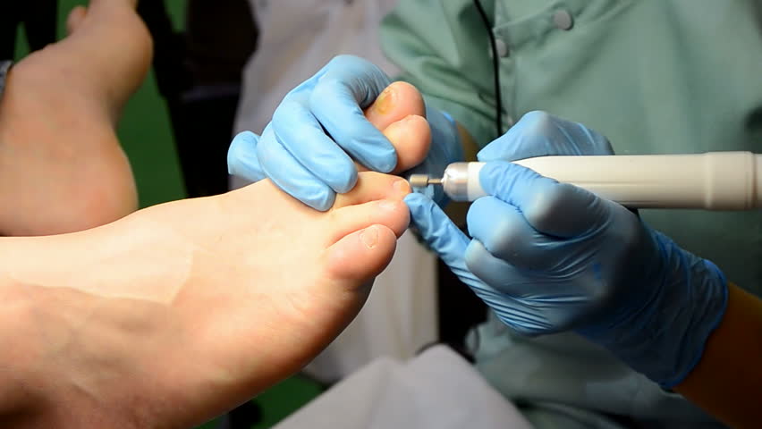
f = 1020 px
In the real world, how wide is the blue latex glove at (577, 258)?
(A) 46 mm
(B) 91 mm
B
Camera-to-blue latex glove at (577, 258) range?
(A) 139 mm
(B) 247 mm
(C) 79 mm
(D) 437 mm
D
